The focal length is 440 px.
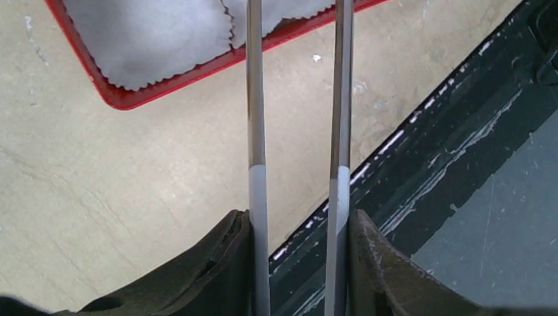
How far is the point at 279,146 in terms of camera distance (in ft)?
1.13

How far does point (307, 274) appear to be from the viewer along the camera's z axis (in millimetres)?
394

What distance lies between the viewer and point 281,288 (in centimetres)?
39.2

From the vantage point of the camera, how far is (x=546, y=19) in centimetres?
35.7

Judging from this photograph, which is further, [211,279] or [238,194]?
[238,194]

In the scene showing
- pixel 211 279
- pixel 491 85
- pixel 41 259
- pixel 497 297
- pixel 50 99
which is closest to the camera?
pixel 211 279

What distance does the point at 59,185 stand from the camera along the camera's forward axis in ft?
1.02

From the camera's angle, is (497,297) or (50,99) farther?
(497,297)

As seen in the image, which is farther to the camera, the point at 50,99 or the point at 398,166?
the point at 398,166

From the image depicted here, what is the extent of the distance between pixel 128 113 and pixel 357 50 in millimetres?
173

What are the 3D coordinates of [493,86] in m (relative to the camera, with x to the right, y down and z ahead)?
(0.194, -0.065, 0.376)

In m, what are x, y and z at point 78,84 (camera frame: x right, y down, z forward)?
(-0.127, -0.047, 0.292)

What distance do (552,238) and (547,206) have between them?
48 millimetres

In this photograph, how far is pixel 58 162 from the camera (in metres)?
0.31

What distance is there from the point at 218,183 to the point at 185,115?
0.06 meters

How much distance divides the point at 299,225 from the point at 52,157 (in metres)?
0.19

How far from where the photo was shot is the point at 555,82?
1.268 feet

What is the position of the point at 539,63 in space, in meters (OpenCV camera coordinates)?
(0.242, -0.087, 0.379)

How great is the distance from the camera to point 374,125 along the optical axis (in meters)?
0.36

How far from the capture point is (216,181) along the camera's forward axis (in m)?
0.34

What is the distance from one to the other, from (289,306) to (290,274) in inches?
1.29

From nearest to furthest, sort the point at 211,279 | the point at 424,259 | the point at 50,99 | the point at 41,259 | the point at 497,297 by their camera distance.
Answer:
the point at 211,279, the point at 50,99, the point at 41,259, the point at 424,259, the point at 497,297

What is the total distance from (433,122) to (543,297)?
30.1 cm
